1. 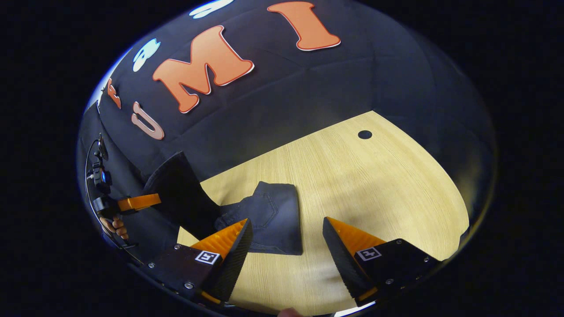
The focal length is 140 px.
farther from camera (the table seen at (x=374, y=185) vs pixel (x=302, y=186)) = pixel (x=302, y=186)
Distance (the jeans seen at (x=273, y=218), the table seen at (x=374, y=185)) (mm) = 275
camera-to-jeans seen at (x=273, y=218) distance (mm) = 323
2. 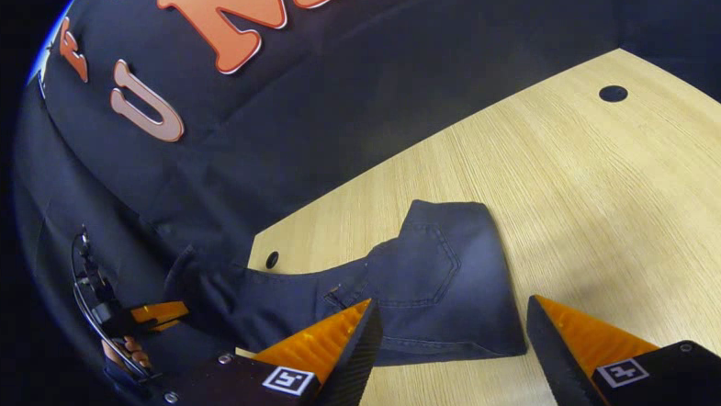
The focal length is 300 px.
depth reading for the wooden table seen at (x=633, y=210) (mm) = 229
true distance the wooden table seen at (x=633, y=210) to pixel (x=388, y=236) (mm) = 381
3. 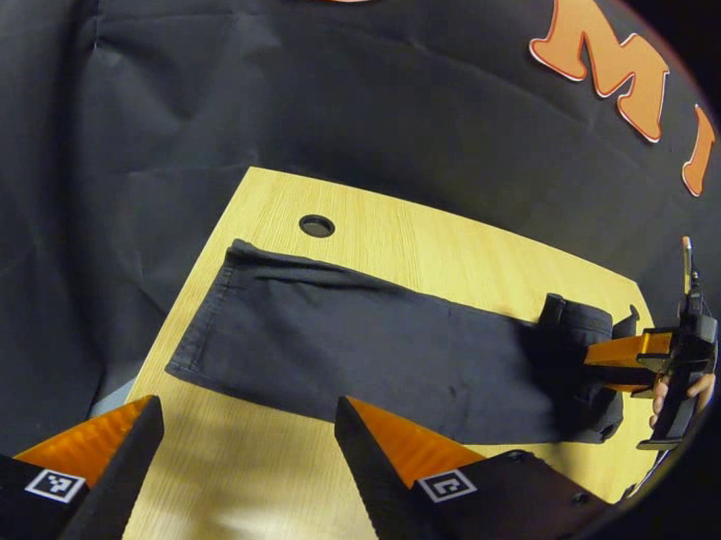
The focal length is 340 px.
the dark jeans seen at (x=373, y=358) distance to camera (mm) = 332
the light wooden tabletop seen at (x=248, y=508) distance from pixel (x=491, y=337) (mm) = 352
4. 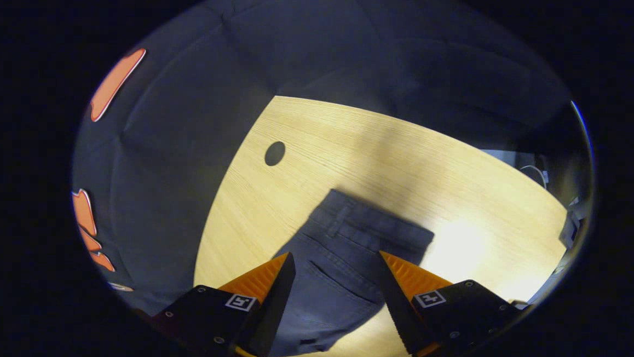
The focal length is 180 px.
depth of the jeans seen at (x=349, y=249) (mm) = 195
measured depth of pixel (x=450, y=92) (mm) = 405
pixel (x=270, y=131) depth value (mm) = 371
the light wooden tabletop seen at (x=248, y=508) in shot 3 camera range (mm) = 193
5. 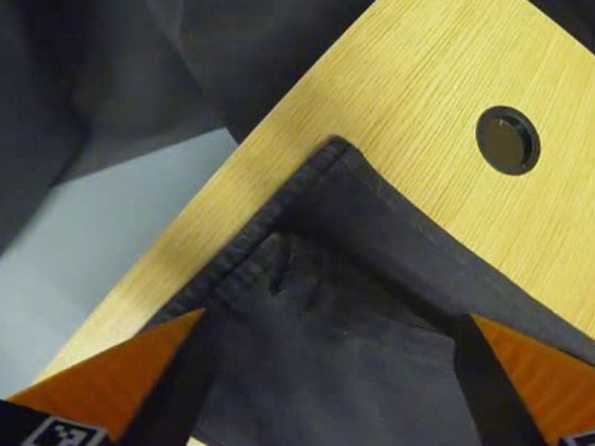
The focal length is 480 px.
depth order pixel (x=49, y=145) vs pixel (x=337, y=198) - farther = pixel (x=49, y=145)
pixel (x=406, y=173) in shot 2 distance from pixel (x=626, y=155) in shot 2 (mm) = 403
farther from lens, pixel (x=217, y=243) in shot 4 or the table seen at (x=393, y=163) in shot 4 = pixel (x=217, y=243) in shot 4
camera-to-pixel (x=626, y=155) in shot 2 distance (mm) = 267
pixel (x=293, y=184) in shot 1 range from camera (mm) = 443
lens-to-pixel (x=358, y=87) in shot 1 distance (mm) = 414
